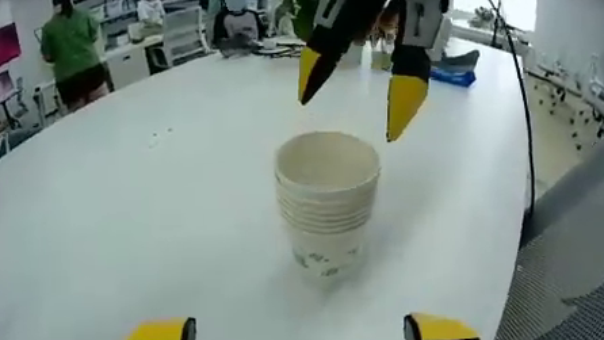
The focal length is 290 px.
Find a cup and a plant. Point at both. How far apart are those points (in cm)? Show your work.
Cup: at (327, 170), depth: about 23.2 cm
Plant: at (299, 4), depth: about 71.0 cm
Offset in the image plane: about 51.6 cm
Depth offset = 71.0 - 23.2 = 47.8 cm
Straight-line distance = sqrt(offset in the image plane^2 + depth offset^2) = sqrt(51.6^2 + 47.8^2) = 70.3 cm
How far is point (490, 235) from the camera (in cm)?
27.8
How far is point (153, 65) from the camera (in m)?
2.472
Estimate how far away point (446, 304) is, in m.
0.222
